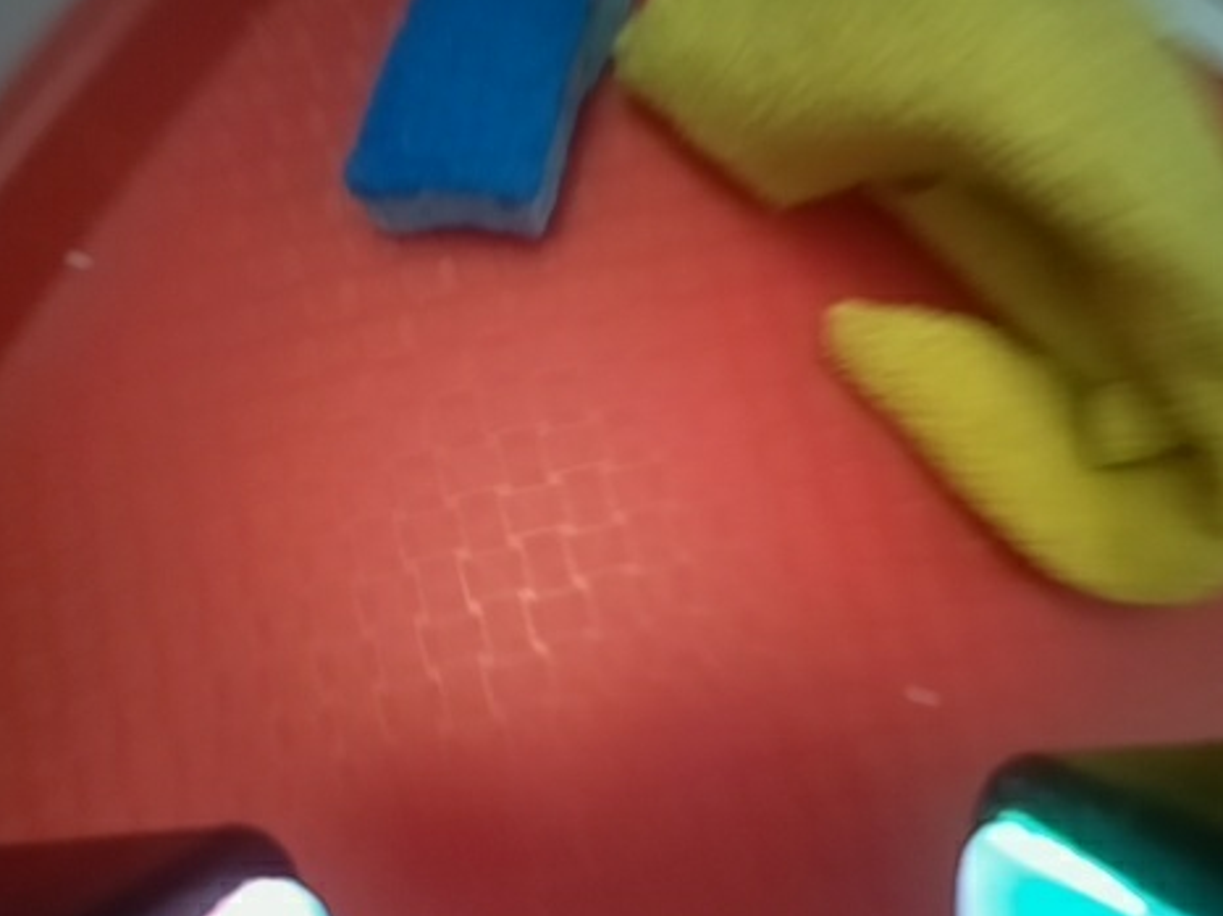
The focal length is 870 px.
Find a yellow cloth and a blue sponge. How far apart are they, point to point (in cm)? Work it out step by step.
Yellow cloth: pixel (1085, 332), depth ≈ 12.3 cm
Blue sponge: pixel (489, 82), depth ≈ 13.1 cm
Gap in the image plane ≈ 9.7 cm
Depth gap = 13.1 - 12.3 = 0.8 cm
Straight-line distance = √(gap in the image plane² + depth gap²) = √(9.7² + 0.8²) = 9.7 cm
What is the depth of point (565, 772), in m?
0.132
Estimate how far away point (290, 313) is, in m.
0.137
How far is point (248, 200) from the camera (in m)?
0.138
